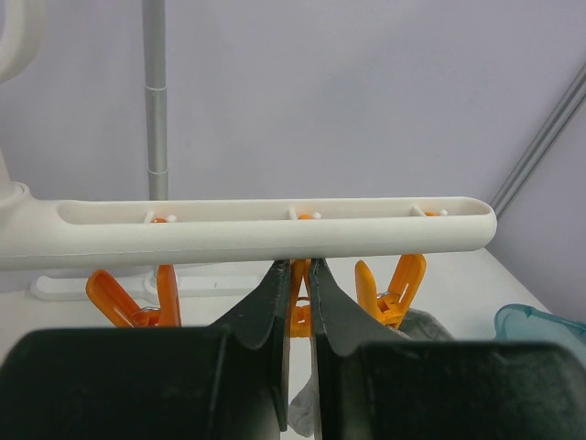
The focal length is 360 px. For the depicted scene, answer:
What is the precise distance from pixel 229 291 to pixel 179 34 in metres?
0.404

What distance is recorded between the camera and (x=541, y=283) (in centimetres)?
85.0

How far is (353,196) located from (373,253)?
58.5 centimetres

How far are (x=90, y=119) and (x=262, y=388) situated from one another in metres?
0.470

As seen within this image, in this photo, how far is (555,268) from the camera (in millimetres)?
819

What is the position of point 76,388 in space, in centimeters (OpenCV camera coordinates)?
(-2.0, 1.5, 3.1)

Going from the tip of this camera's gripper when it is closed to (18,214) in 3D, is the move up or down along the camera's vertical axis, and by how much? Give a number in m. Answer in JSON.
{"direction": "up", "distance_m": 0.021}

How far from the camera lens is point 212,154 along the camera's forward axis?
527 mm

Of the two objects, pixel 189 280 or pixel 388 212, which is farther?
pixel 189 280

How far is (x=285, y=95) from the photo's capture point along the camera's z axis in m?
0.508

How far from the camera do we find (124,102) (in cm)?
43.2

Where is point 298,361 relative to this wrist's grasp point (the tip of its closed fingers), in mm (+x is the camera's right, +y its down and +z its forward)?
(0, 204, 415)

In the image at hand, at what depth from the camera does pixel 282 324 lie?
95mm

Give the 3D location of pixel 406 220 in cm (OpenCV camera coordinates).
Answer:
(4.1, 0.0, 13.3)

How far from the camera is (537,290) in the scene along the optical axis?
859mm

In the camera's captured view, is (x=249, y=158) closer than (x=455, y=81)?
Yes

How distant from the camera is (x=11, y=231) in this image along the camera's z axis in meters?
0.102

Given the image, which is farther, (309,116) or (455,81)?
(455,81)

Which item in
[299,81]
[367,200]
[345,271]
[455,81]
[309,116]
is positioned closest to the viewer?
[367,200]

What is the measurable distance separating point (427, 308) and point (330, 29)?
53.0cm

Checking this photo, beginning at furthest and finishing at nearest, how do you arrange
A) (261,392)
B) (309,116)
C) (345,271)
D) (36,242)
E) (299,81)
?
1. (345,271)
2. (309,116)
3. (299,81)
4. (36,242)
5. (261,392)

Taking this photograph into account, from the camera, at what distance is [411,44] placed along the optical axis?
20.87 inches

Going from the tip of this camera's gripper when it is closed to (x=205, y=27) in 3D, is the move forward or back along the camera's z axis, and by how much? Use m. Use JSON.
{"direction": "forward", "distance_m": 0.263}

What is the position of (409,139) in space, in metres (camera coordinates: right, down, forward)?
(0.208, -0.150, 0.662)

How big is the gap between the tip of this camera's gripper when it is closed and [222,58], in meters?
0.379

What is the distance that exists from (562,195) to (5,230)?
3.179 feet

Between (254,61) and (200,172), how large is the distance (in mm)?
179
